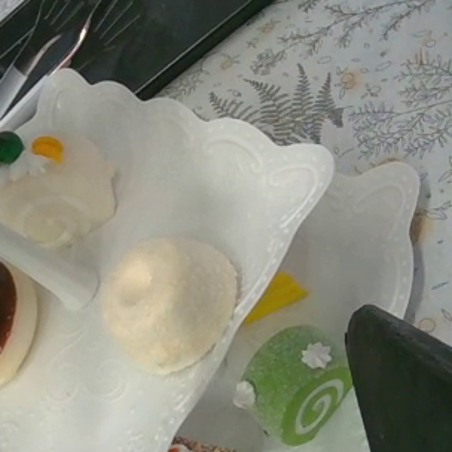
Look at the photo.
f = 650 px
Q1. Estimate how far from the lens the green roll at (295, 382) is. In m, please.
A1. 0.319 metres

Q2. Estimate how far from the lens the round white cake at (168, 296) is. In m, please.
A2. 0.236 metres

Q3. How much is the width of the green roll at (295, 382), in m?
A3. 0.054 metres

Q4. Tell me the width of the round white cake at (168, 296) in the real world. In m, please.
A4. 0.052 metres

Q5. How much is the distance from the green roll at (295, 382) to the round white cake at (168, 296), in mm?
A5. 116 millimetres

